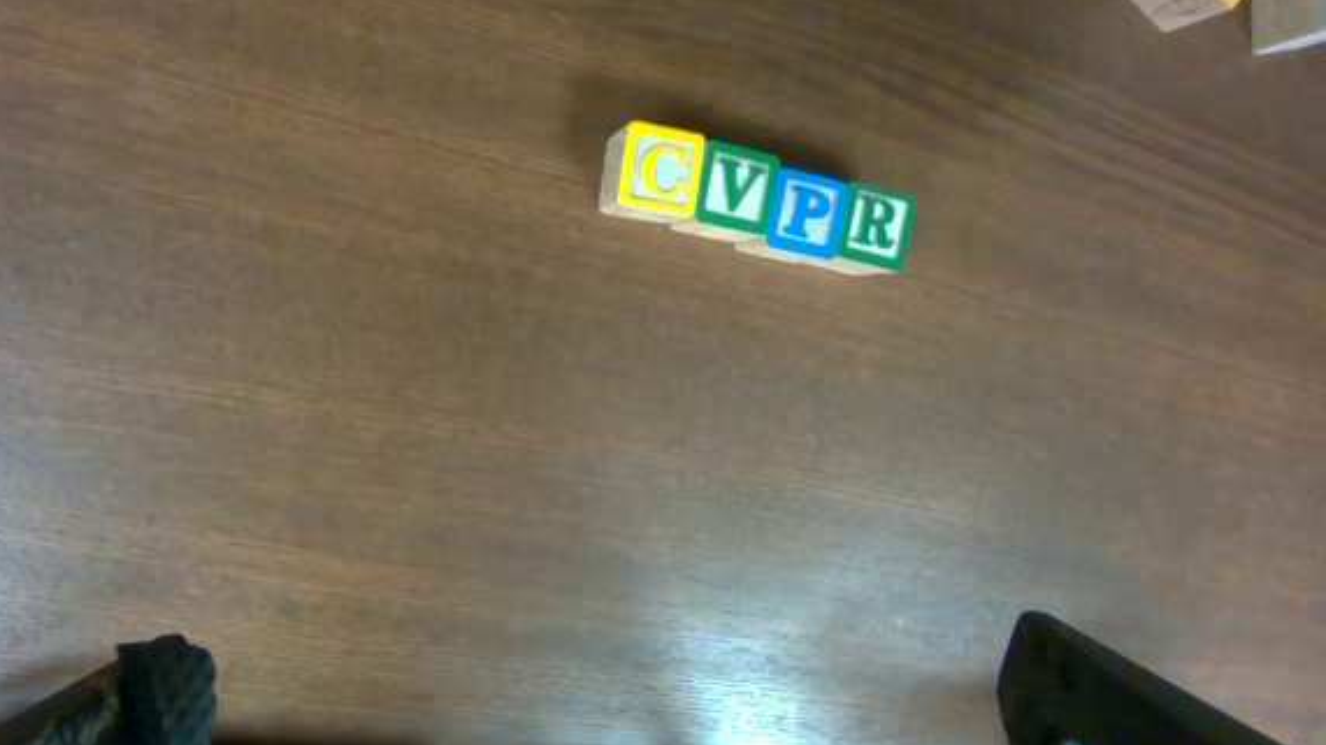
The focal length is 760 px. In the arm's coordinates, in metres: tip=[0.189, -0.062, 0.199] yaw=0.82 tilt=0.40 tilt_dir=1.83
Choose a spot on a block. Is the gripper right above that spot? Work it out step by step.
Block: at (653, 161)
Where the gripper would land: (464, 428)
Error right in the image ≈ 0.066 m
Error up in the image ≈ 0.100 m
Image right, in the arm's axes = (cos(yaw), sin(yaw)) = (cos(0.82), sin(0.82)) = (0.682, 0.731)
Image up, in the arm's axes = (-sin(yaw), cos(yaw)) = (-0.731, 0.682)
Move = error right × image right + error up × image up = 0.066 × (0.682, 0.731) + 0.100 × (-0.731, 0.682) = (-0.028, 0.116) m
Target = tip + move = (0.189, -0.062) + (-0.028, 0.116) = (0.161, 0.054) m
Distance to move = √((-0.028)² + 0.116²) = 0.119 m
Lined up (within 0.02 m)? 0.119 ≥ 0.02, so no
